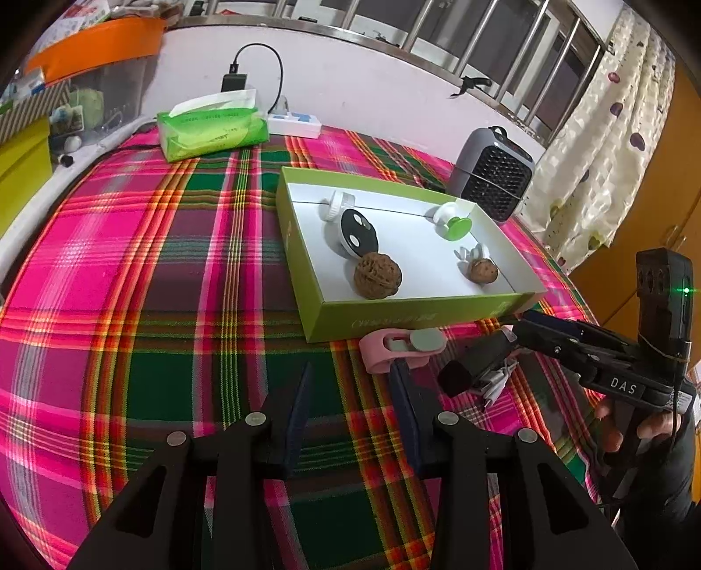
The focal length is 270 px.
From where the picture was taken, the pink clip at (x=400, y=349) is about 0.14 meters away.
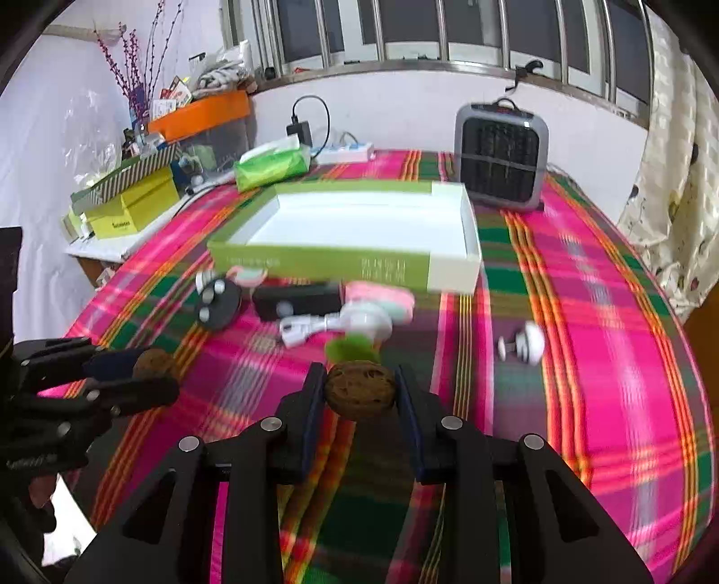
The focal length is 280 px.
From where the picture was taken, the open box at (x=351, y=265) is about 0.21 meters away.
